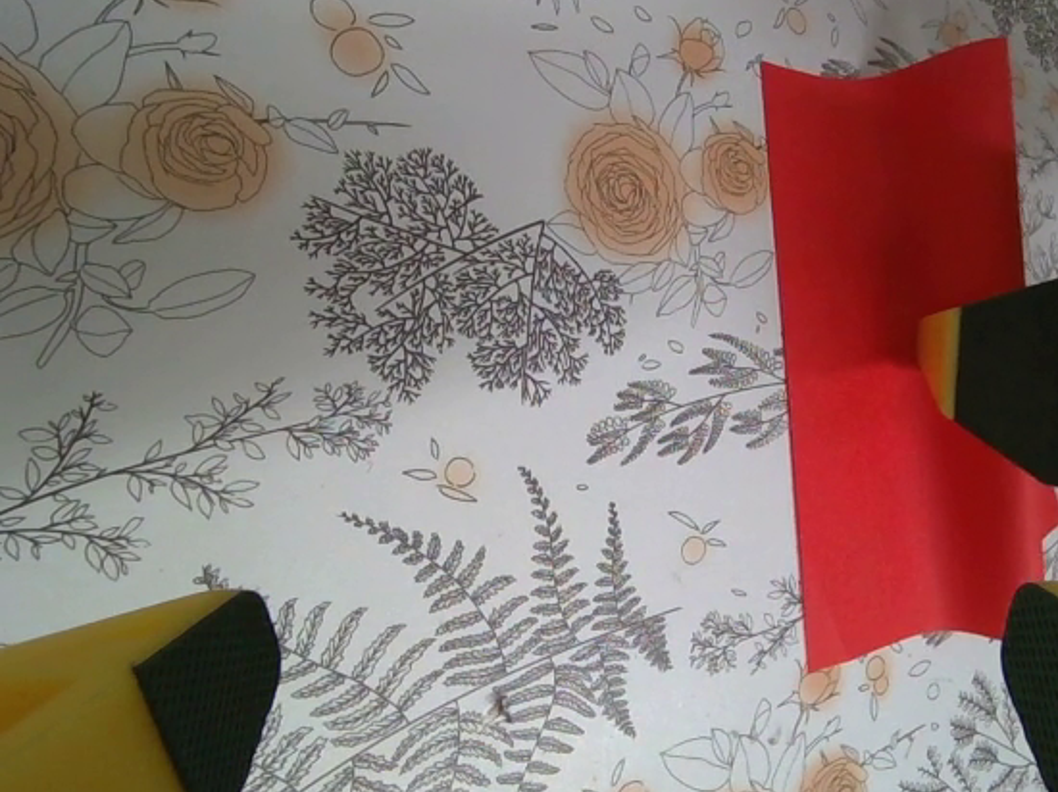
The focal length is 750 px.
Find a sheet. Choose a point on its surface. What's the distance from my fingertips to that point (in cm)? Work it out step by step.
Where the fingertips would meet: pixel (636, 621), depth: about 9.4 cm
Sheet: pixel (885, 272), depth: about 26.3 cm
Forward = object depth - fingertip depth = 26.3 - 9.4 = 16.9 cm
Right of the fingertips: about 9.1 cm
Down from the fingertips: about -6.1 cm
Total distance = sqrt(forward^2 + right^2 + down^2) = sqrt(16.9^2 + 9.1^2 + (-6.1)^2) = 20.1 cm
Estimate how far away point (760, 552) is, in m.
0.226
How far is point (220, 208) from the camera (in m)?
0.158
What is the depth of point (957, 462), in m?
0.259
